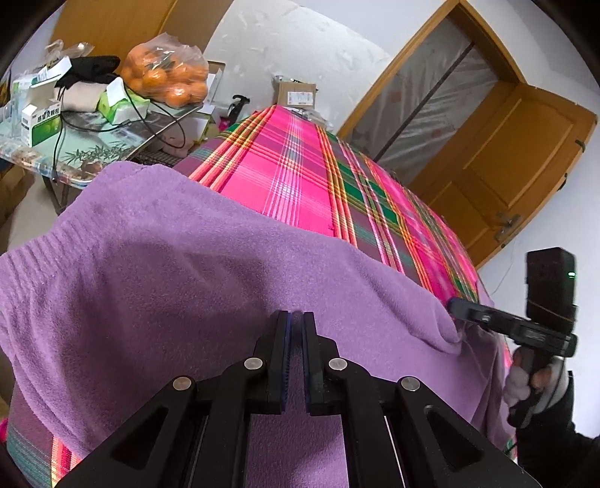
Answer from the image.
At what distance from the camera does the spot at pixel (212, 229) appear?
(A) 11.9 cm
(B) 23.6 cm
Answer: (A) 11.9 cm
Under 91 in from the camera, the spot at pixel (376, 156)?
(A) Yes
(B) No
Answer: (A) Yes
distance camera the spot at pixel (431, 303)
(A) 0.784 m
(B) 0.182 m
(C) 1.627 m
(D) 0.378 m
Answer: (B) 0.182 m
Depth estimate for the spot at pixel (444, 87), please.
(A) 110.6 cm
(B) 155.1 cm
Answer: (A) 110.6 cm
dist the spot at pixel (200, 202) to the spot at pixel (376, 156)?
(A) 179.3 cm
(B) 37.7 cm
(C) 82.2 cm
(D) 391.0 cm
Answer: (A) 179.3 cm
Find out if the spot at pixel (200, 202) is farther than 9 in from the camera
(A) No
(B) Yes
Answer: (A) No
